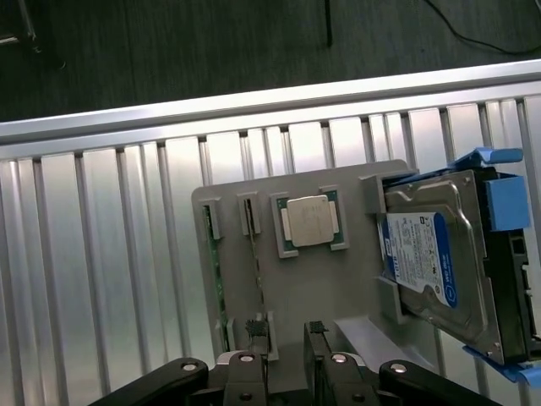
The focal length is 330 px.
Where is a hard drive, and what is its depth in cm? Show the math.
Location: (455, 255)
Edges: (449, 169), (466, 344)
Apparent size = √((466 - 449)² + (344 - 169)²) = 176 px
Physical size ≈ 10.2 cm
Distance from the camera = focal length × physical size / apparent size = 330 × 10.2 / 176 = 19.1 cm
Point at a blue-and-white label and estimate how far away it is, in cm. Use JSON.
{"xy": [414, 237], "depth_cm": 23.7}
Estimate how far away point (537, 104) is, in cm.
33.2
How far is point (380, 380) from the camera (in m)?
0.099
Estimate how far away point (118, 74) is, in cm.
114.7
